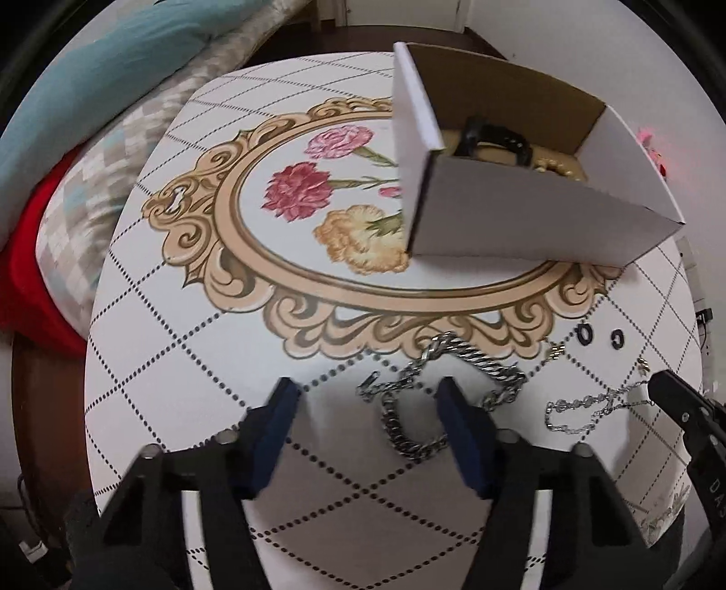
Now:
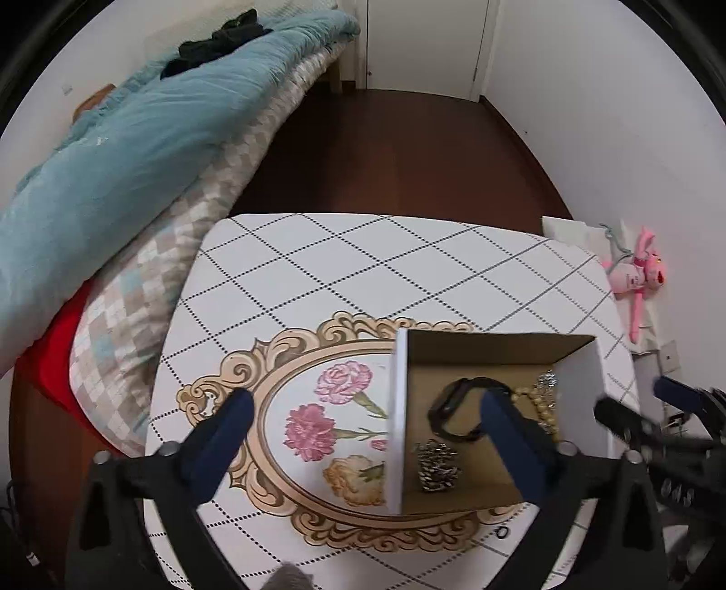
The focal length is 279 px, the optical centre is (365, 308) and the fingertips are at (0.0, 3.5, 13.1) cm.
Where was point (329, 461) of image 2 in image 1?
[323, 216]
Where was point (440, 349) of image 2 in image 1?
[453, 85]
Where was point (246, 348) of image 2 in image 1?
[227, 140]
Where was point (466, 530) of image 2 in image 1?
[539, 321]
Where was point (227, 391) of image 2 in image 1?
[200, 179]
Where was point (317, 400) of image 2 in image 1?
[307, 158]
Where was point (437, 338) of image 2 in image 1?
[448, 60]
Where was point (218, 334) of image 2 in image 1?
[198, 141]
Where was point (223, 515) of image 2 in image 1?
[168, 336]
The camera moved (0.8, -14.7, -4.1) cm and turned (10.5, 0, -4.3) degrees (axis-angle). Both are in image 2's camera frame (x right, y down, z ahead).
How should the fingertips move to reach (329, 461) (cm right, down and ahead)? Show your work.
In image 1: (323, 216)
Lens distortion: too large to triangulate
Depth ≈ 19.7 cm
Right of the camera ≈ -2.9 cm
Down from the camera ≈ 12.2 cm
From the fingertips = (right, down, depth) - fingertips = (-2.9, 12.2, 19.7) - (0.0, 3.5, 13.1) = (-2.9, 8.7, 6.6) cm
Is that point where the fingertips would close? no
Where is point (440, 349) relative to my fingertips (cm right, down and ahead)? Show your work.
In image 1: (453, 85)
Lens distortion: too large to triangulate
Depth ≈ 20.0 cm
Right of the camera ≈ 5.6 cm
Down from the camera ≈ 3.0 cm
From the fingertips = (right, down, depth) - fingertips = (5.6, 3.0, 20.0) - (0.0, 3.5, 13.1) = (5.6, -0.5, 6.9) cm
Is that point where the fingertips would close? no
